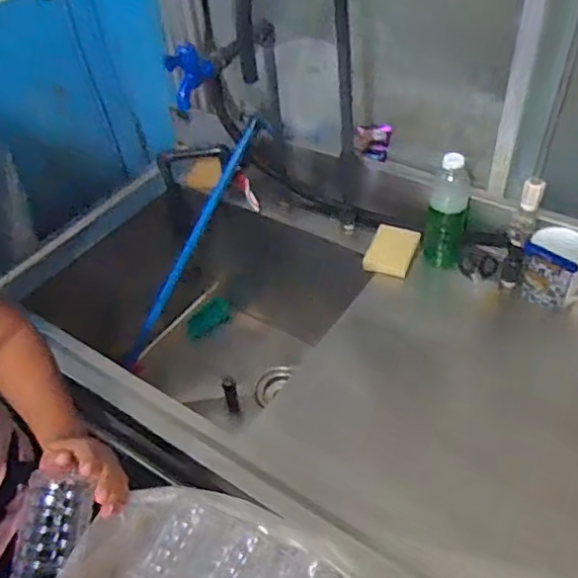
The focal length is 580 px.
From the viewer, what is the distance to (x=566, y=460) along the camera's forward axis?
35.38 inches

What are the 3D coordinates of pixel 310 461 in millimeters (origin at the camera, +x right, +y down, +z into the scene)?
(33, 261, 878)

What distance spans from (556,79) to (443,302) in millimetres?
418

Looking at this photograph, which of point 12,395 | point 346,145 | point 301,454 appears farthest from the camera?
point 346,145

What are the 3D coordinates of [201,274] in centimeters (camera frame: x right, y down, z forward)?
(-21.1, -3.6, 139.9)

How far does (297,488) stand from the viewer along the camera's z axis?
2.841 feet

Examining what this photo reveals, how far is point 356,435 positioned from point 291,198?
0.49 meters

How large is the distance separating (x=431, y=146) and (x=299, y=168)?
26.3 centimetres

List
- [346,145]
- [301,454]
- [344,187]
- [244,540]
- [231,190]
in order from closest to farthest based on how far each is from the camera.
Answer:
[244,540] < [301,454] < [346,145] < [344,187] < [231,190]

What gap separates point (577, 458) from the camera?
0.90m

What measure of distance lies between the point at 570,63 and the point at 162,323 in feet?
3.10

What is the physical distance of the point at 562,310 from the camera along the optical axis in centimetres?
94.9

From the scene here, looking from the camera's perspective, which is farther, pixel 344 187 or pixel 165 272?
pixel 165 272

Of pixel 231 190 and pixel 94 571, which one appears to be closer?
pixel 94 571

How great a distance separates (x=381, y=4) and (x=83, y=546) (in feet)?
3.16

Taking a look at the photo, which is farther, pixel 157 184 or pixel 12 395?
pixel 157 184

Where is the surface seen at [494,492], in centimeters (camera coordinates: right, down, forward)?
(30.9, 30.6, 87.6)

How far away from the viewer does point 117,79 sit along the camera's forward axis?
4.245 ft

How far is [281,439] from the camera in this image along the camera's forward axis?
875 millimetres

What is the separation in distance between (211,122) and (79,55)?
29.8cm

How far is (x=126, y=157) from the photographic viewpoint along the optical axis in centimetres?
133.1

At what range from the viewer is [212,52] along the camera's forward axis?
130.1 cm

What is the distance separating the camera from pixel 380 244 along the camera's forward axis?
3.322 feet
